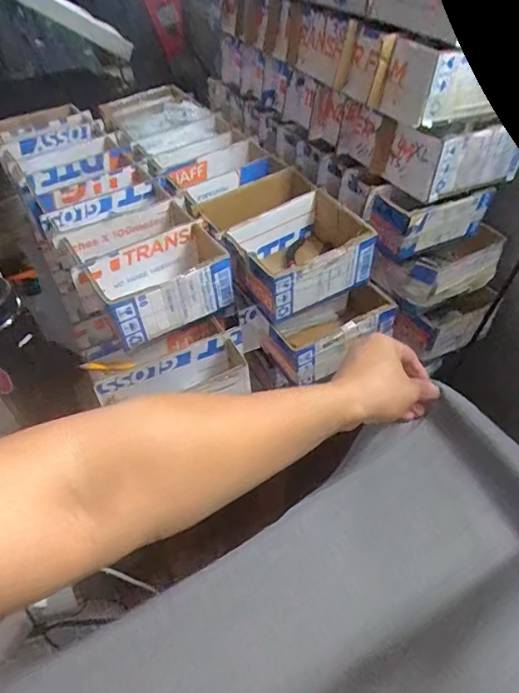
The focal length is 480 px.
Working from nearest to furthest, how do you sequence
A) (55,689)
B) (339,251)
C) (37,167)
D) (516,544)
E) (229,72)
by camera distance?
(55,689), (516,544), (339,251), (37,167), (229,72)

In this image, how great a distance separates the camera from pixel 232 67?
89.0 cm

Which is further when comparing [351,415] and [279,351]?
[279,351]

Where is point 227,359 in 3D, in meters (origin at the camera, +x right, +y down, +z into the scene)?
(-0.041, 0.017, 0.615)

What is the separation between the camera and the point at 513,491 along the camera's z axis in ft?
1.403

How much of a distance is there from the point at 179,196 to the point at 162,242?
10.4cm

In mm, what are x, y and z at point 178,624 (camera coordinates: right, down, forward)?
(-66, 225, 389)

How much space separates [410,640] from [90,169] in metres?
0.764

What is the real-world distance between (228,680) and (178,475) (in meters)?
0.192

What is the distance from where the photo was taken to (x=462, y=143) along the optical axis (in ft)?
1.815

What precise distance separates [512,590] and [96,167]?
79.0 centimetres

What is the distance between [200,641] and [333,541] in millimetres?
137

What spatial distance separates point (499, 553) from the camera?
0.406 meters

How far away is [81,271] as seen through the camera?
1.865ft

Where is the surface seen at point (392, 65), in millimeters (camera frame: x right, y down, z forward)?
(147, -309, 529)

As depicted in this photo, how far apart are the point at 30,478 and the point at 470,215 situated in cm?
62.5

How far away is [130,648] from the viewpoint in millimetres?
378

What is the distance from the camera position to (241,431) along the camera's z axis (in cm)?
33.1

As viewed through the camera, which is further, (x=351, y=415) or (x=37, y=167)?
(x=37, y=167)

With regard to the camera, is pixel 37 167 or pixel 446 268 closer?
pixel 446 268

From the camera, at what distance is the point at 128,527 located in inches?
10.67

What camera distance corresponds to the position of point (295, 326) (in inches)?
26.72

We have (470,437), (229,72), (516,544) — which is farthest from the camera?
(229,72)
